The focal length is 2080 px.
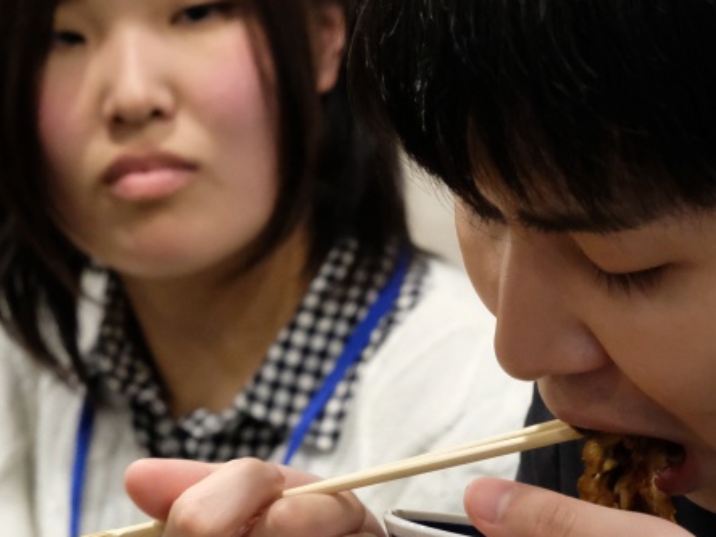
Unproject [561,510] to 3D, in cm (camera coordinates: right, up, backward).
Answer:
(9, -11, -96)

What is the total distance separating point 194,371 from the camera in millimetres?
2172

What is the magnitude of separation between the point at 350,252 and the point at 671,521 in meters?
1.16

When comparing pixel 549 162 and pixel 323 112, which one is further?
pixel 323 112

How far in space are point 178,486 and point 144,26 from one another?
3.22 ft

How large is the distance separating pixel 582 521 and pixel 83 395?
1.30 meters

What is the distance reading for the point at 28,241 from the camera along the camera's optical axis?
2159mm

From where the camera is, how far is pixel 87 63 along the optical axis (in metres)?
2.06

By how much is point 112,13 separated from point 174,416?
1.39 ft

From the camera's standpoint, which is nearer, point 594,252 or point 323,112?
point 594,252

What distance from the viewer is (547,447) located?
1364 mm

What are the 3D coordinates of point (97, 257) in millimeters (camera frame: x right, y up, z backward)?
(-262, 11, -2113)

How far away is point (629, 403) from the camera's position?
1.03m

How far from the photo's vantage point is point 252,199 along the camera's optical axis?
6.79 ft

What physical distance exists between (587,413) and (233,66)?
3.49 feet

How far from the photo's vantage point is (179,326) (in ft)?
7.14

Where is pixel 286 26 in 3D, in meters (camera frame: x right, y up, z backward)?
(-0.07, 0.24, -2.07)

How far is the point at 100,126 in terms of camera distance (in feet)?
6.68

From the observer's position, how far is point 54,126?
2071 mm

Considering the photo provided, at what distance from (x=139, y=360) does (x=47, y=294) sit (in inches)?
5.1
